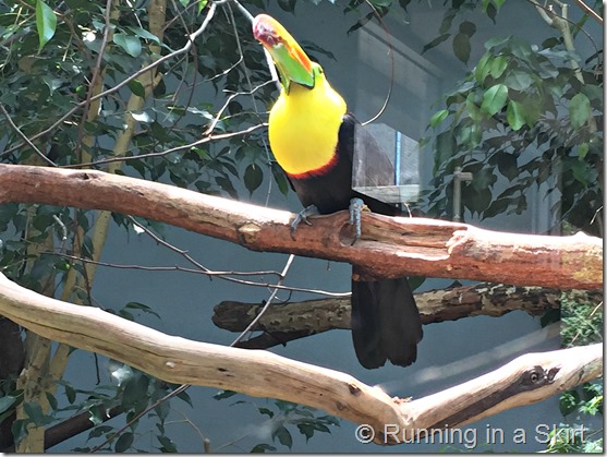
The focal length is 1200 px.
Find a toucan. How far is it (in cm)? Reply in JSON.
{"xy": [328, 188], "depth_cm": 148.5}
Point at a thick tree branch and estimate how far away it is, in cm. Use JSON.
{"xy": [428, 307], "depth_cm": 153.3}
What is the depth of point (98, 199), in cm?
145.1
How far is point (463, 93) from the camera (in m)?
1.53
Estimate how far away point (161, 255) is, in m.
1.58
